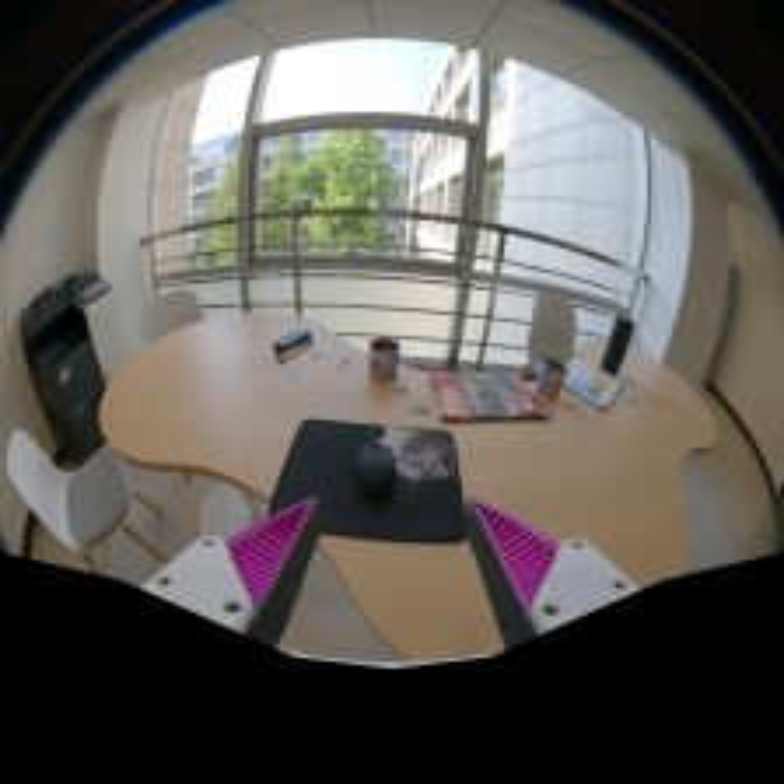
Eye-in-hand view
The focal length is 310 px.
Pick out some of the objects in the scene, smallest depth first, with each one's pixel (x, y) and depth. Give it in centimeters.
- black mouse pad: [425, 505], 45.0 cm
- black computer mouse: [376, 463], 45.2 cm
- mug: [551, 379], 71.1 cm
- mug: [383, 358], 71.1 cm
- red magazine: [477, 393], 71.6 cm
- black cylindrical bottle: [621, 334], 83.1 cm
- white booklet: [582, 376], 84.2 cm
- white chair: [229, 509], 118.5 cm
- white chair: [176, 309], 121.9 cm
- white chair: [554, 313], 156.4 cm

